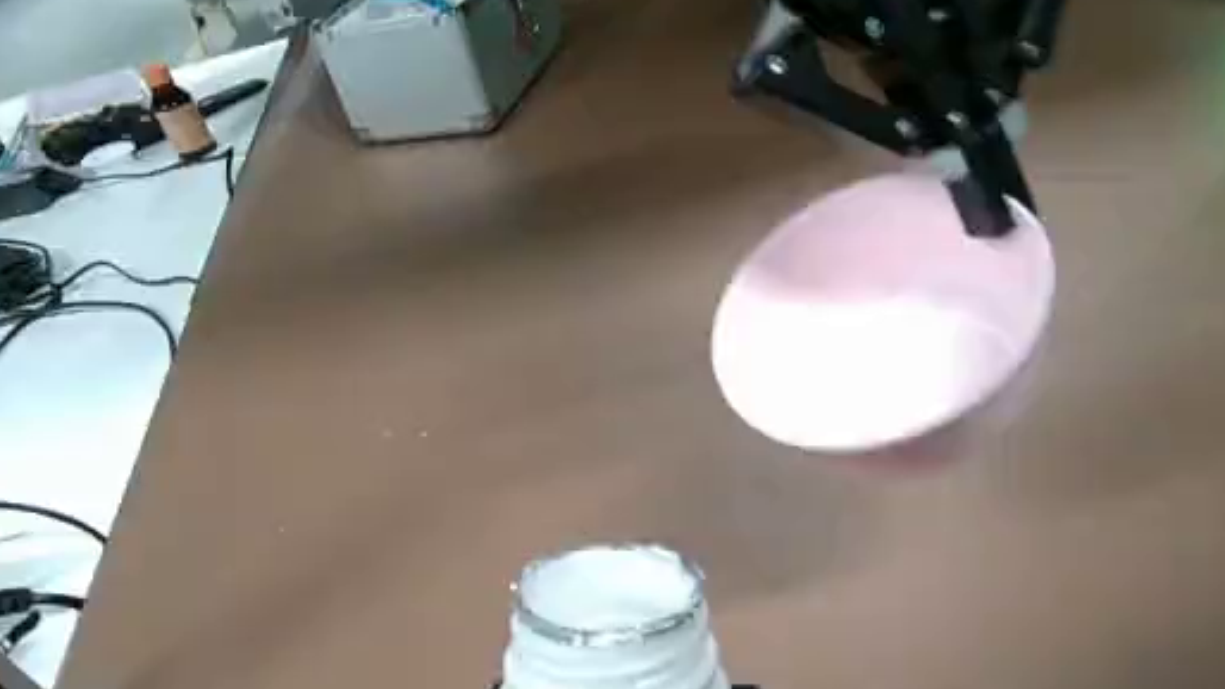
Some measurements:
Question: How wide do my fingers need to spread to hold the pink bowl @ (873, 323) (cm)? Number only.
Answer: 11.8

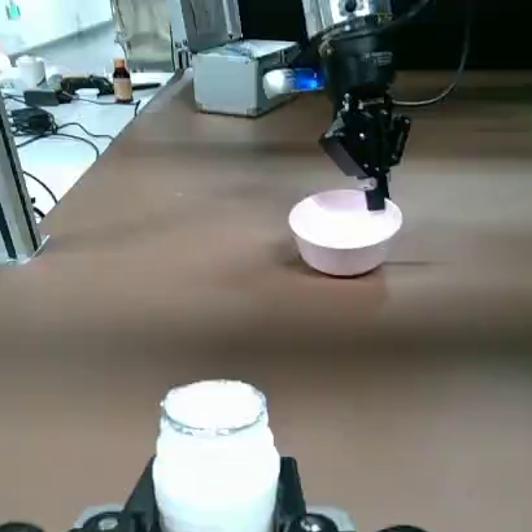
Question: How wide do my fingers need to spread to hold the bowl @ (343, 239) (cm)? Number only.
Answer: 10.8

